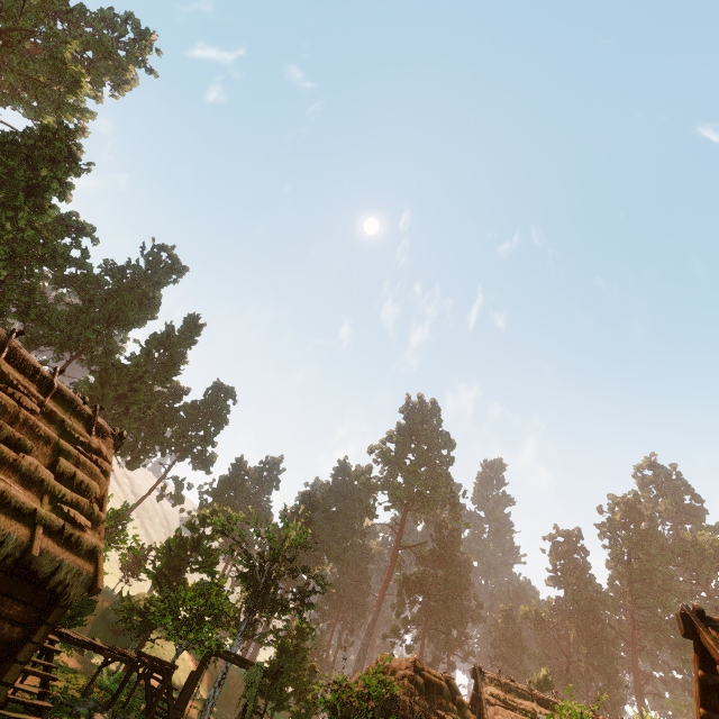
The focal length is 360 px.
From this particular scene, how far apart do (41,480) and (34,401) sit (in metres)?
2.73

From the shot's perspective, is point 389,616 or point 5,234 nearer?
point 5,234

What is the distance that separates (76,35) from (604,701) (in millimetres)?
107692

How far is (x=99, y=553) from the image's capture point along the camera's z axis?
10047 mm

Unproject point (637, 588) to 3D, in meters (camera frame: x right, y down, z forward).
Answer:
(40.56, 33.35, 52.44)

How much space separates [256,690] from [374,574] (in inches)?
2579

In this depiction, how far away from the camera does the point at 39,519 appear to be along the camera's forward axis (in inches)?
348

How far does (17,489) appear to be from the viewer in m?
8.77

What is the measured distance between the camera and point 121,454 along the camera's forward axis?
4550cm

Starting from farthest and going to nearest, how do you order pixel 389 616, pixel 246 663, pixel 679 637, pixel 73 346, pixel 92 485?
pixel 389 616 → pixel 679 637 → pixel 73 346 → pixel 246 663 → pixel 92 485

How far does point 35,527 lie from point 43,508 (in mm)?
662

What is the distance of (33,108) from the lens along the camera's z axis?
1576 inches

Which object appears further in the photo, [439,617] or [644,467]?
[644,467]

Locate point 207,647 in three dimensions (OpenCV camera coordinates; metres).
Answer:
(-7.46, 14.13, 17.62)

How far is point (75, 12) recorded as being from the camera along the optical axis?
141 ft

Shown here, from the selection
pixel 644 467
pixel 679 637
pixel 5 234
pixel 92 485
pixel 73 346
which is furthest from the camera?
pixel 644 467

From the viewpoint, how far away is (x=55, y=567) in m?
8.72

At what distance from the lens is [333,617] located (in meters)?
62.4

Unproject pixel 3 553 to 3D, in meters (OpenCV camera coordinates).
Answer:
(-7.78, 4.24, 7.86)

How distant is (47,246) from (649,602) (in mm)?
86832

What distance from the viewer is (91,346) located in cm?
4062

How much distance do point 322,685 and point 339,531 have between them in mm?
51051

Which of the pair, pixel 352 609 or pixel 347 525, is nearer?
pixel 352 609
